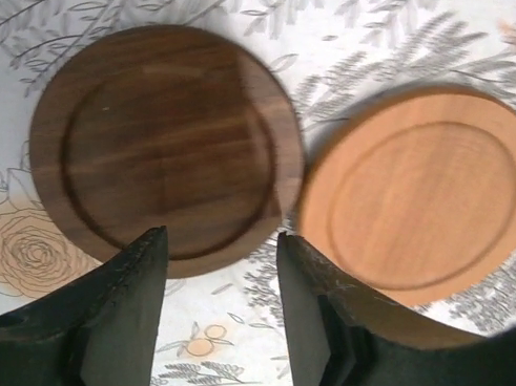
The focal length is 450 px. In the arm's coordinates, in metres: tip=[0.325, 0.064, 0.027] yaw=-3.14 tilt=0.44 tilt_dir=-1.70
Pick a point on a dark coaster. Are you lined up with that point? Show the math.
Dark coaster: at (165, 142)
Going straight down, the gripper lands at: (220, 226)
Error right in the image ~ -0.017 m
Error up in the image ~ 0.032 m
Image right, in the arm's axes = (cos(yaw), sin(yaw)) = (cos(-3.14), sin(-3.14)) = (-1.000, -0.002)
Image up, in the arm's axes = (-sin(yaw), cos(yaw)) = (0.002, -1.000)
Move = error right * image right + error up * image up = -0.017 * (-1.000, -0.002) + 0.032 * (0.002, -1.000) = (0.017, -0.032) m
New position = tip + move = (0.325, 0.064) + (0.017, -0.032) = (0.342, 0.032) m
Length of the move = sqrt(0.017**2 + (-0.032)**2) = 0.036 m
Lined up (within 0.02 m)? 0.036 >= 0.02, so no
